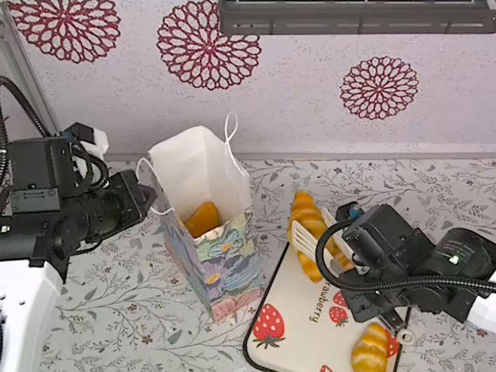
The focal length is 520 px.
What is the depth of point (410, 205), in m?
1.157
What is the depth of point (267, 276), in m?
1.033
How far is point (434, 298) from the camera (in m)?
0.506
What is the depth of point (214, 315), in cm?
95.0
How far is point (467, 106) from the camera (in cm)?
119.0
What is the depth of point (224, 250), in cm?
81.7
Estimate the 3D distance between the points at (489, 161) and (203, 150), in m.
0.689
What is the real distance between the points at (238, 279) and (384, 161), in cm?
51.6
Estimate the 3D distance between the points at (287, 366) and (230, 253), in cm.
23.5
